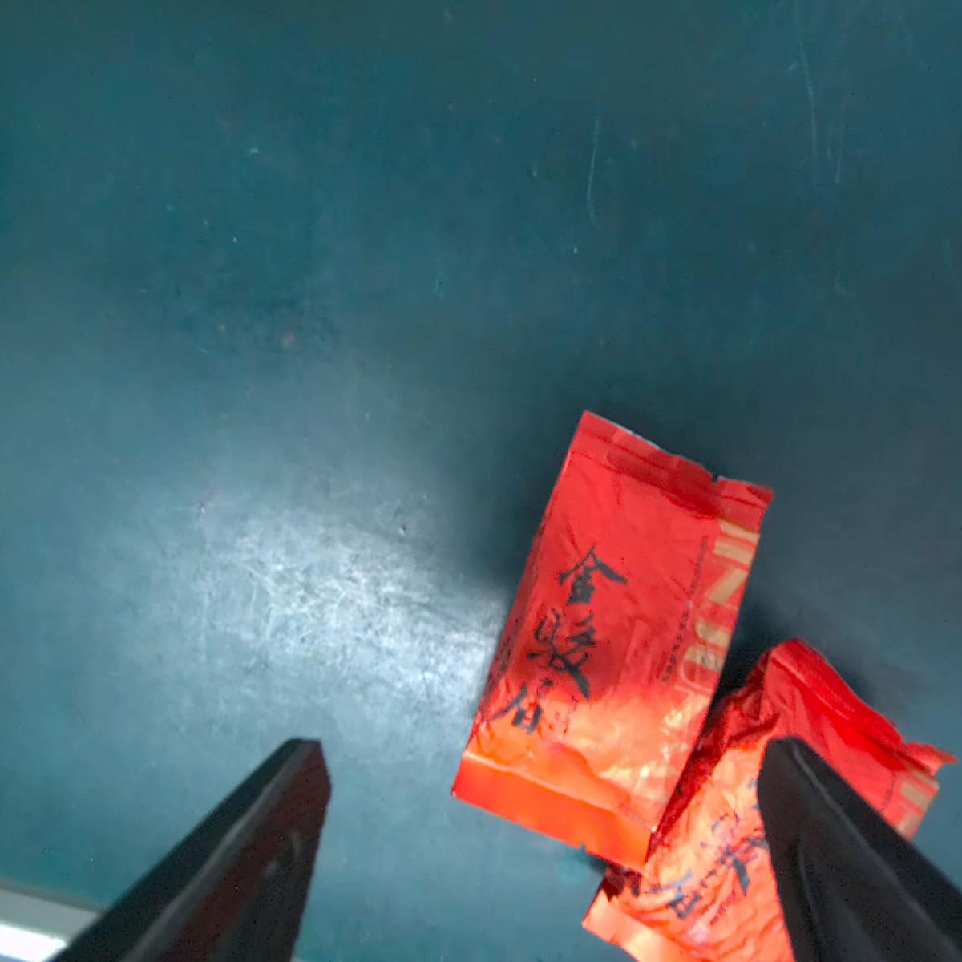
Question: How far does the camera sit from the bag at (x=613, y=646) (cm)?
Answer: 13.5 cm, roughly.

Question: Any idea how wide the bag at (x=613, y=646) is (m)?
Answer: About 0.054 m across.

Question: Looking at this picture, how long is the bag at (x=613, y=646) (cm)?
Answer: Maybe 9.7 cm.

